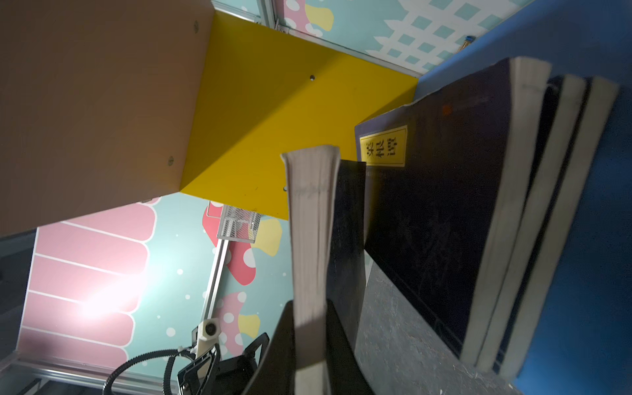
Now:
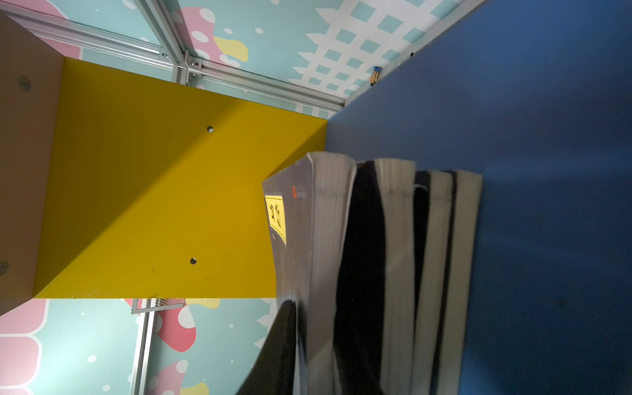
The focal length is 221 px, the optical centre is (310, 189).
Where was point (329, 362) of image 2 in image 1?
moved
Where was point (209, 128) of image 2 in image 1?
[311, 77]
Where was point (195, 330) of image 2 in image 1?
[255, 270]
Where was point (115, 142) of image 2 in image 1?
[242, 82]
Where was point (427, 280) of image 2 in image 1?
[543, 168]
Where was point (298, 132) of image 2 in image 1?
[388, 88]
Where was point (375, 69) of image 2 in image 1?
[467, 39]
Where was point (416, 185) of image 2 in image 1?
[548, 84]
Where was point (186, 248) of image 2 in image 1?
[282, 176]
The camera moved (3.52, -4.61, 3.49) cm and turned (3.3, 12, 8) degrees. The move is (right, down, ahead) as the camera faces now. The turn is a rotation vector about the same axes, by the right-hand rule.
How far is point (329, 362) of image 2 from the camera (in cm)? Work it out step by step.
In image 1: it moved, so can't triangulate
Estimated depth: about 7.1 cm
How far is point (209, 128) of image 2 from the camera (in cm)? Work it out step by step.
In image 1: (311, 77)
Lens distortion: small, but non-square pixels can throw off triangulation
Estimated depth: about 23.1 cm
